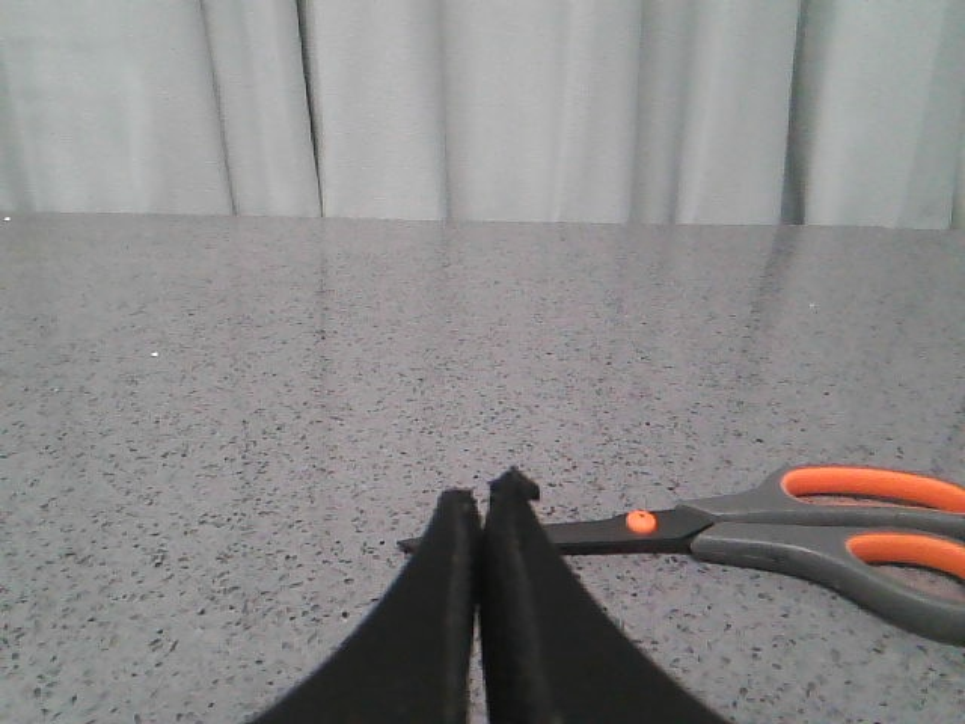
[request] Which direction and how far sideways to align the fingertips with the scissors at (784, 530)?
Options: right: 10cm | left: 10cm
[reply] right: 10cm
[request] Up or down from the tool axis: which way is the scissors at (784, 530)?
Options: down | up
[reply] down
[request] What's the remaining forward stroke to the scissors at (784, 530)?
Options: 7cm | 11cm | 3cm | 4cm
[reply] 11cm
